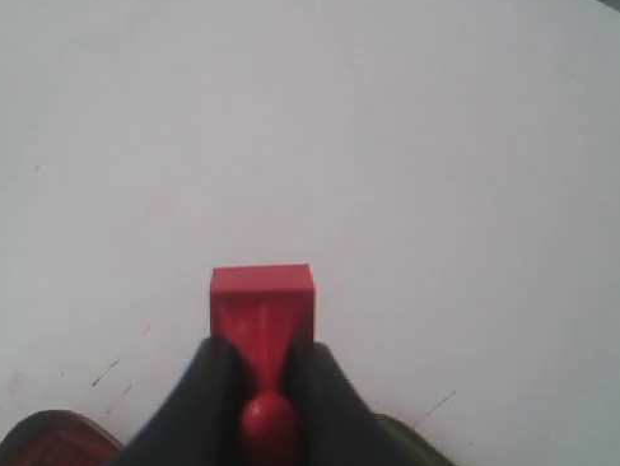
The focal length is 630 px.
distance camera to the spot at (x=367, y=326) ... 33.1 centimetres
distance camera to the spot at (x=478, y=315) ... 33.9 centimetres
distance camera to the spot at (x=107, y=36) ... 39.2 centimetres
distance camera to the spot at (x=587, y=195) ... 37.5 centimetres
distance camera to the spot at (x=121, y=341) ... 31.4 centimetres
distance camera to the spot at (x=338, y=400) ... 8.7 centimetres
